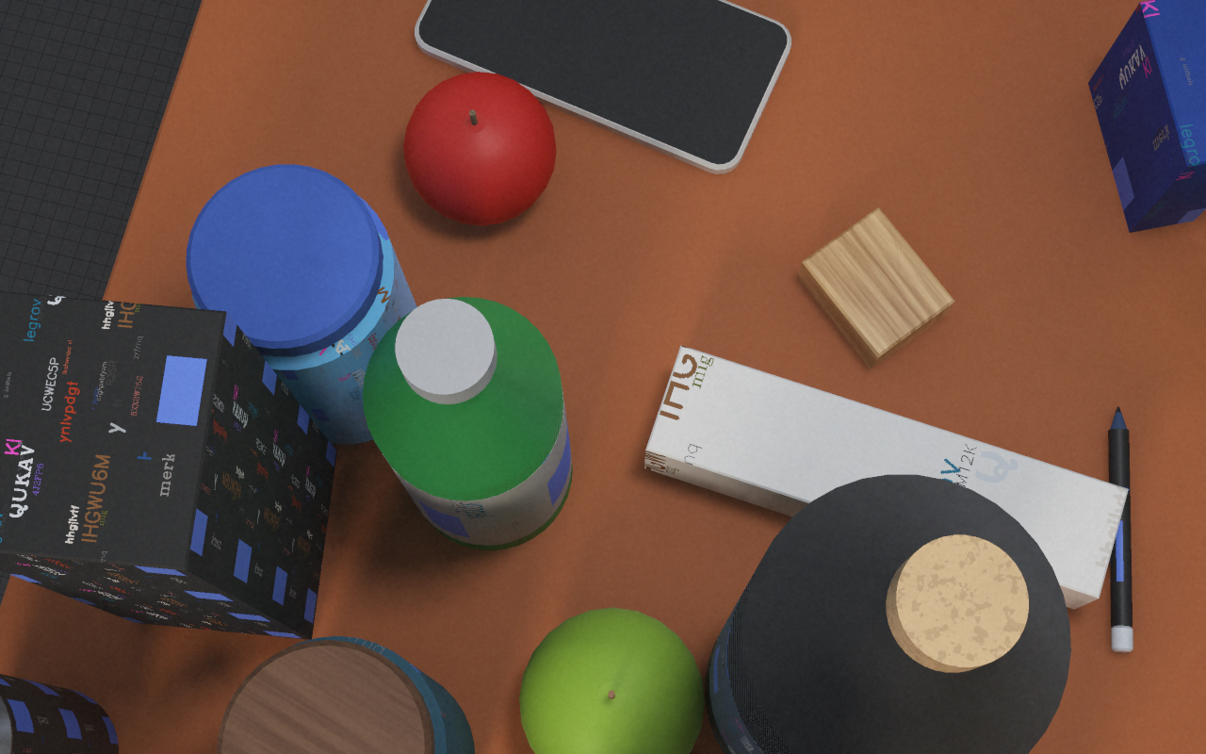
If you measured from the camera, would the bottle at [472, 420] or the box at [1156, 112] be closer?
The bottle.

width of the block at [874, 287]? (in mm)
43 millimetres.

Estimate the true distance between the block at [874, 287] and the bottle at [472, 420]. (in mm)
227 millimetres.

